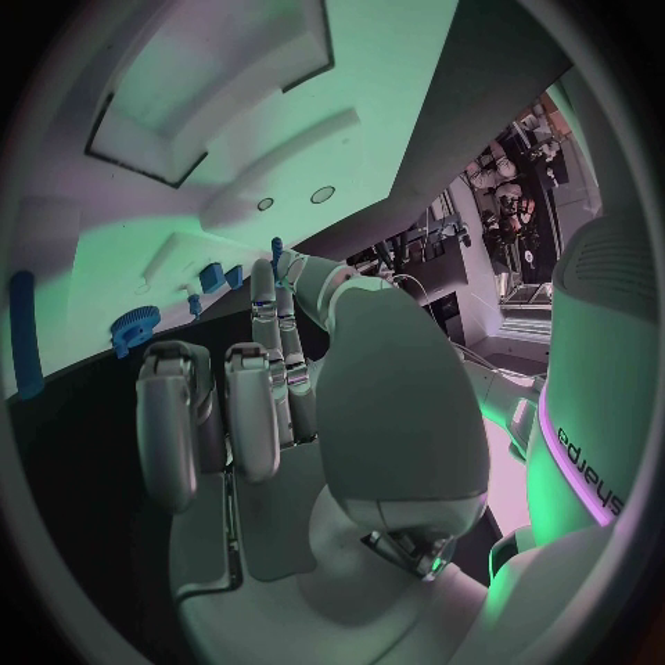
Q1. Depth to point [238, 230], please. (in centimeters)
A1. The depth is 13.2 centimeters.

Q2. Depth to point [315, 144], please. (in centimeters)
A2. The depth is 8.4 centimeters.

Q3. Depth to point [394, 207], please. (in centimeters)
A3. The depth is 30.0 centimeters.

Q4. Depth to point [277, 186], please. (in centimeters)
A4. The depth is 10.5 centimeters.

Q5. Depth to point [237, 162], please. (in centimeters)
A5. The depth is 7.6 centimeters.

